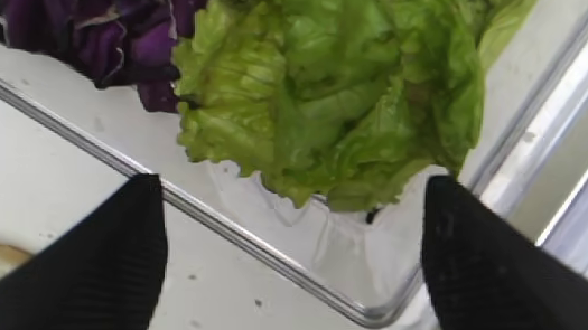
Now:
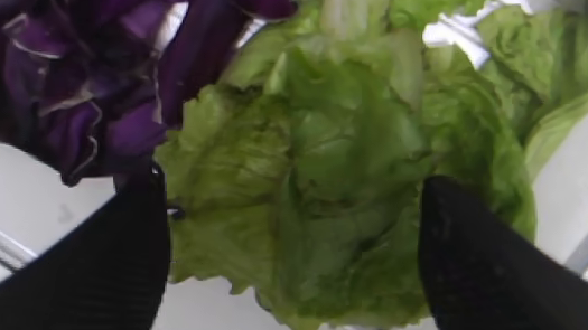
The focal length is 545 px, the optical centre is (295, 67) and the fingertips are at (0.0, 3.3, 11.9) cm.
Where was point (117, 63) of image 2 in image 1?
out of view
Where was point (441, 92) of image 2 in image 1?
[409, 1]
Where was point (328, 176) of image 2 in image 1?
[315, 62]
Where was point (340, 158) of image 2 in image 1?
[325, 51]
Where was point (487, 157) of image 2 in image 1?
[446, 46]
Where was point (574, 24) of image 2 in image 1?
out of view
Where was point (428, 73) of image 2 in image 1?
out of view
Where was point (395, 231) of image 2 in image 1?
[374, 115]
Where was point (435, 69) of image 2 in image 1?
out of view
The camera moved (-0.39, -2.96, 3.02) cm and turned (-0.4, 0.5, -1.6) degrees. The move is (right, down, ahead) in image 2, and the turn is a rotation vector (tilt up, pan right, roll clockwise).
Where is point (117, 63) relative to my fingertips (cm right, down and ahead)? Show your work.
Same point in image 1: out of view, so can't triangulate
Estimated depth ≈ 15.9 cm
Right of the camera = (x − centre x) × depth ÷ focal length = (117 − 295) × 15.9 ÷ 545 = -5.2 cm
Down from the camera = (y − centre y) × depth ÷ focal length = (63 − 67) × 15.9 ÷ 545 = -0.1 cm
Offset = (right, down, depth) − fingertips = (-5.2, -0.1, 15.9) − (0.0, 3.3, 11.9) = (-5.2, -3.4, 4.0) cm
Between the fingers? no
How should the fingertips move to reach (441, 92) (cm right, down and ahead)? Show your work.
Same point in image 1: (409, 1)
Lens distortion: small
With the camera's turn undone = (409, 1) rotated by (0.4, -0.5, 1.6) degrees = (406, 0)
Disparity in y = 0 − 92 = -92 px
Pixels from centre = 0 − 67 = -67 px
Depth = (focal length × move down − pixels from centre × move ahead) ÷ disparity = (545 × (-2.96) − (-67) × 3.02) ÷ (-92) = (-1613.2 − (-202.34)) ÷ (-92) = -1410.86 ÷ (-92) = 15.3 cm
Right of the camera = (x − centre x) × depth ÷ focal length = (441 − 295) × 15.3 ÷ 545 = 4.1 cm
Down from the camera = (y − centre y) × depth ÷ focal length = (92 − 67) × 15.3 ÷ 545 = 0.7 cm
Offset = (right, down, depth) − fingertips = (4.1, 0.7, 15.3) − (0.0, 3.3, 11.9) = (4.1, -2.6, 3.4) cm
Between the fingers? no
